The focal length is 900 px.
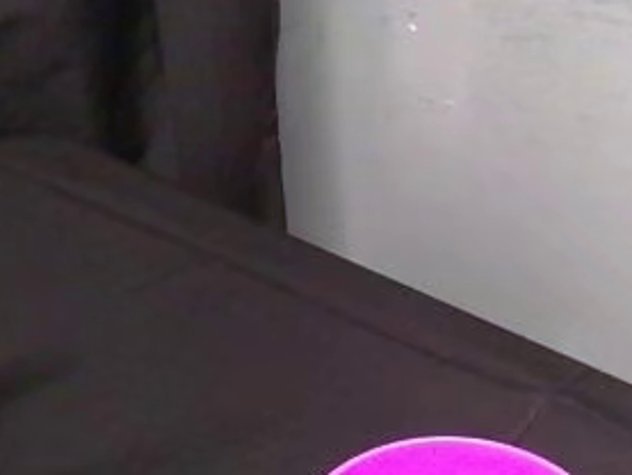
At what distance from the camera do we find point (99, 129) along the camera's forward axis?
0.866m

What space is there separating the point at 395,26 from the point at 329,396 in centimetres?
48.3

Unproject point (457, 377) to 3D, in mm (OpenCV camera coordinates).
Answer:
(79, 78, 491)

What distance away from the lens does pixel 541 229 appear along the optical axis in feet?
2.698

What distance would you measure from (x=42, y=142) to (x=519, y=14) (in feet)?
1.419

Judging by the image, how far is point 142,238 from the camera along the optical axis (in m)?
0.663

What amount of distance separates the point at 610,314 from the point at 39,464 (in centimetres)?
53.5

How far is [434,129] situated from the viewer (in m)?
0.880

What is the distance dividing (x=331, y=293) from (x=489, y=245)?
34.2 centimetres

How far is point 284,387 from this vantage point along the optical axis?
497 mm

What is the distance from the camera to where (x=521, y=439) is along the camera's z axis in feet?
1.453

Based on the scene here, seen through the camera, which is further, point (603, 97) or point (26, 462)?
point (603, 97)

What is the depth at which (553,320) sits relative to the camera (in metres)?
0.851

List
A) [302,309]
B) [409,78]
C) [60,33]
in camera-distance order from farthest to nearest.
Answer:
[409,78] > [60,33] > [302,309]

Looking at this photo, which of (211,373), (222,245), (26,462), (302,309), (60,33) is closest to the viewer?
(26,462)

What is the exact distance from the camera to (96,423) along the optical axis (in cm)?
48.1

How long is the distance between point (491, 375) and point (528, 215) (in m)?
0.368

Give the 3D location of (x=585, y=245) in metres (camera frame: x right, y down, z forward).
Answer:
(0.242, 0.007, 0.792)

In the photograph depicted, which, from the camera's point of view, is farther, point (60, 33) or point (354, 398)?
point (60, 33)

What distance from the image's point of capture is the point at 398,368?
1.654ft

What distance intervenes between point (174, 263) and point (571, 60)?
36.5cm

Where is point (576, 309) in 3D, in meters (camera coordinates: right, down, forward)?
(0.245, 0.068, 0.827)

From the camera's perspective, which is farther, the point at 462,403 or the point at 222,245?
the point at 222,245
